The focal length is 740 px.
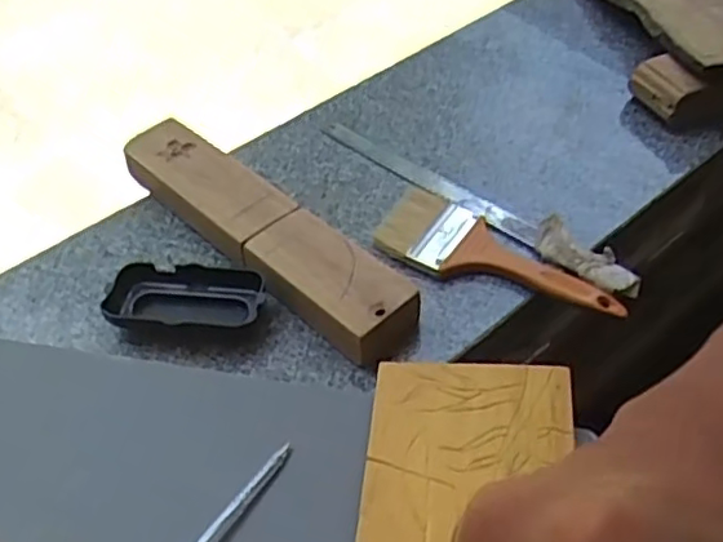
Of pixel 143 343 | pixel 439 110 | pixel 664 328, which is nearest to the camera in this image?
pixel 143 343

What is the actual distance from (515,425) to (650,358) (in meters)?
0.958

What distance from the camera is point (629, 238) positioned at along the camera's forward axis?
58.1 centimetres

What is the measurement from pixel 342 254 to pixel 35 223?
1.801 meters

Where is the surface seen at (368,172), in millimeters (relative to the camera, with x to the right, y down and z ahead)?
(6, -85, 630)

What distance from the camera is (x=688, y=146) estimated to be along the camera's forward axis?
621mm

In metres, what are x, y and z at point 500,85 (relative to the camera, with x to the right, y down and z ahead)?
(0.131, -0.175, 0.695)

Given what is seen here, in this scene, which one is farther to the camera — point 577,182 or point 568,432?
point 577,182

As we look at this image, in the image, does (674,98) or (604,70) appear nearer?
(674,98)

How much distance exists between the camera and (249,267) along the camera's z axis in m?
0.527

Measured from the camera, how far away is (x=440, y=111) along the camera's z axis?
0.678m

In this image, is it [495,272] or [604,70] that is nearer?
[495,272]

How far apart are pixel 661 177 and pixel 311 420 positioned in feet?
1.152

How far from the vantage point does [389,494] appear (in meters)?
0.390

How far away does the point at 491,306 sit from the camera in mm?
521

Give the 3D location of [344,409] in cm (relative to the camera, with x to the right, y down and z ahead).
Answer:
(-1.1, 8.7, 46.0)

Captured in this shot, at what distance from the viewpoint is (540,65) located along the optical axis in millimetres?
704

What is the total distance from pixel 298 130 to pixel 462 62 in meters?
0.184

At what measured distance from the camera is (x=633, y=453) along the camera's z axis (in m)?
0.163

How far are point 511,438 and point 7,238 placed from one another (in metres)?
2.017

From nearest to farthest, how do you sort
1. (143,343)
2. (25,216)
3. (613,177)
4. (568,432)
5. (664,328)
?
(568,432), (143,343), (613,177), (664,328), (25,216)

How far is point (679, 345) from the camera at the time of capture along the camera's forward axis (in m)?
1.269
